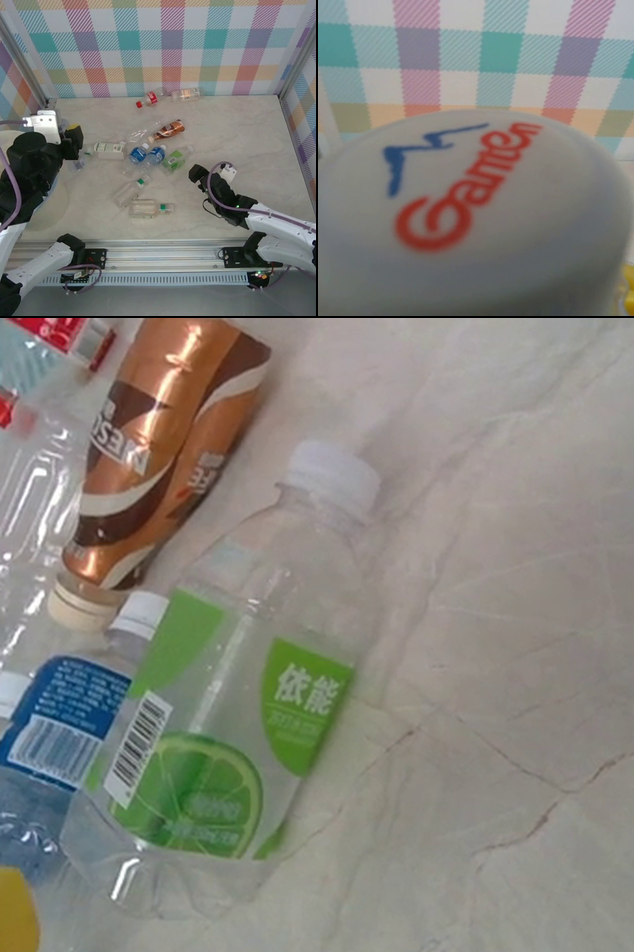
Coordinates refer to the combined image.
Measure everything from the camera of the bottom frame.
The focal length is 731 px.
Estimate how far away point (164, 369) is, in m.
0.305
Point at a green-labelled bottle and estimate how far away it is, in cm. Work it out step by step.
Pixel: (234, 727)
Opposite edges: (137, 914), (344, 451)
Size in the image = sqrt((344 - 137)^2 + (914 - 451)^2) = 507 px
Physical size ≈ 16.0 cm
Distance from the camera = focal length * physical size / size in the image = 731 * 16.0 / 507 = 23.1 cm
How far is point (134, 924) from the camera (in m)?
0.289
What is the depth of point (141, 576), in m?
0.365
